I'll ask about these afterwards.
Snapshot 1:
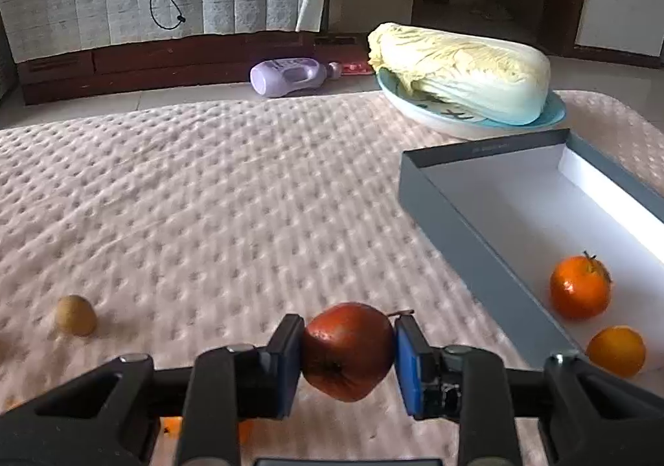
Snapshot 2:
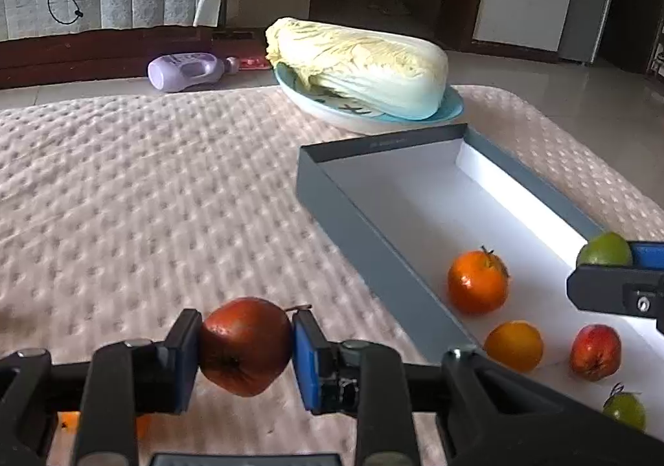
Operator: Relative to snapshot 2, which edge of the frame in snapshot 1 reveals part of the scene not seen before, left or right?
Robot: left
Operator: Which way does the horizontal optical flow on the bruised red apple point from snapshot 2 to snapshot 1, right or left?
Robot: right
